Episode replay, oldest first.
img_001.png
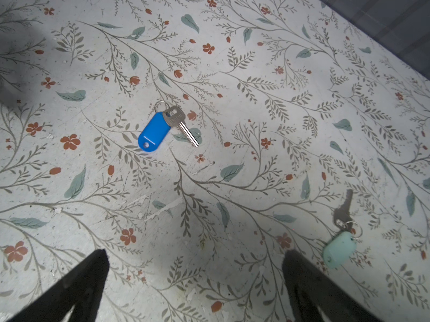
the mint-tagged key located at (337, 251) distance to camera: 0.222 m.
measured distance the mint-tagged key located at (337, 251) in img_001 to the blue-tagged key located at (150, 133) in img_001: 0.242 m.
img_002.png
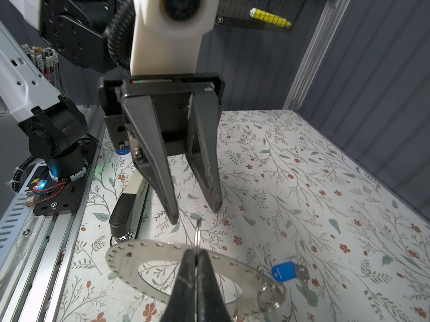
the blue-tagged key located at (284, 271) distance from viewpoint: 0.310 m.
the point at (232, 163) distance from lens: 0.485 m.
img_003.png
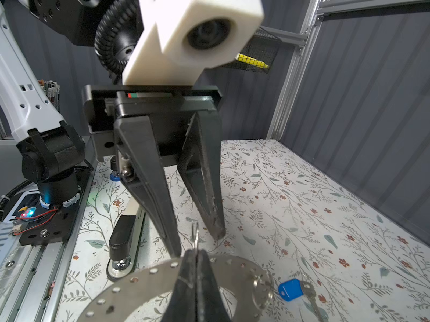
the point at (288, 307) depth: 0.284 m.
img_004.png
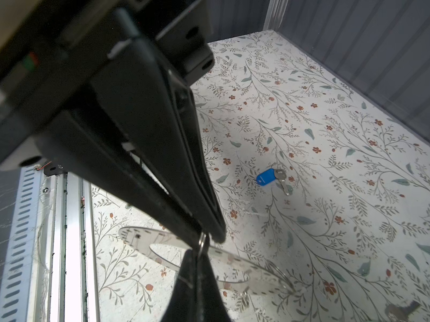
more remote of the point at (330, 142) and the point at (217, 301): The point at (330, 142).
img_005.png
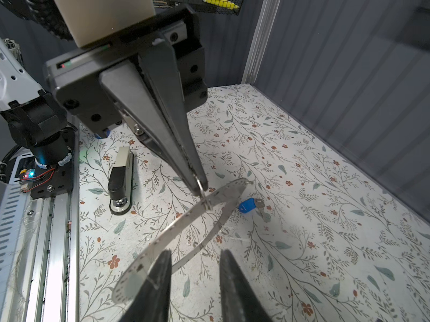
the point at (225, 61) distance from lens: 0.785 m.
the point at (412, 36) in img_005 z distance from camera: 0.452 m.
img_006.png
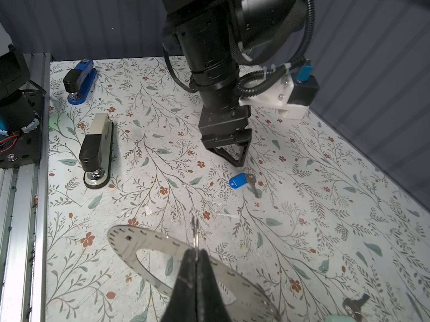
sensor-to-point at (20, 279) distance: 0.208 m.
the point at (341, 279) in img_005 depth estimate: 0.349 m.
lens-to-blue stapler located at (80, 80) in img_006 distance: 0.401 m.
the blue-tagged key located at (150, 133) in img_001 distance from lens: 0.188 m.
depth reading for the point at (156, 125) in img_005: 0.096 m.
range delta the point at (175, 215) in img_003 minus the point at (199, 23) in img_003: 0.037 m.
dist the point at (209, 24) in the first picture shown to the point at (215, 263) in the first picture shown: 0.289 m.
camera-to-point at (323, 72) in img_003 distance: 0.674 m.
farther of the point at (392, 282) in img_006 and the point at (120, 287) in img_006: The point at (392, 282) in img_006.
